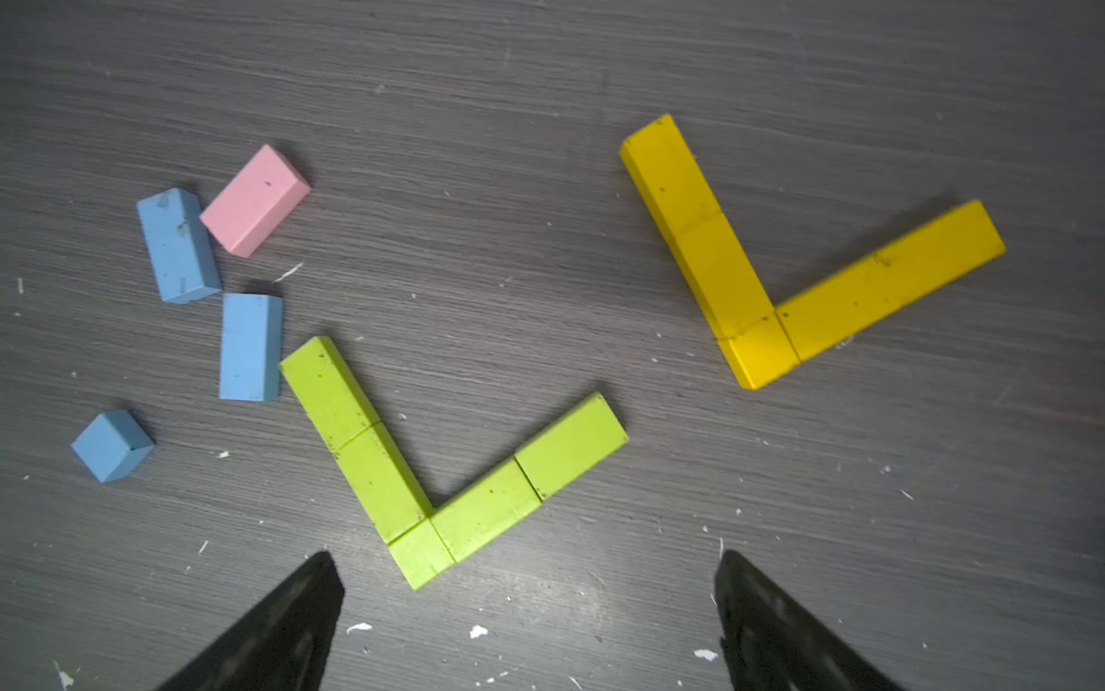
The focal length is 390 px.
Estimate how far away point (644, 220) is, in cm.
23.4
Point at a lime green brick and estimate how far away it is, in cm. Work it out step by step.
Location: (500, 500)
Edge pixels: (442, 540), (527, 480)
Span in the image = sqrt((527 - 442)^2 + (540 - 480)^2) = 104 px
Actual span: about 5.9 cm
Depth = focal length * actual span / span in the image = 390 * 5.9 / 104 = 22.1 cm
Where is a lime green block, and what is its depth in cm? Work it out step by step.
Location: (585, 435)
Edge pixels: (527, 476), (614, 415)
Span in the image = sqrt((614 - 527)^2 + (476 - 415)^2) = 106 px
Actual span: about 6.0 cm
Depth = focal length * actual span / span in the image = 390 * 6.0 / 106 = 22.1 cm
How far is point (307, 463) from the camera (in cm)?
24.9
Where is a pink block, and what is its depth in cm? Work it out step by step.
Location: (266, 188)
Edge pixels: (219, 241), (289, 165)
Span in the image = sqrt((289 - 219)^2 + (241 - 165)^2) = 103 px
Actual span: about 6.1 cm
Depth = focal length * actual span / span in the image = 390 * 6.1 / 103 = 23.1 cm
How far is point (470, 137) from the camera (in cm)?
24.2
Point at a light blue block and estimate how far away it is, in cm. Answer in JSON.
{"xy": [178, 240], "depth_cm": 23.8}
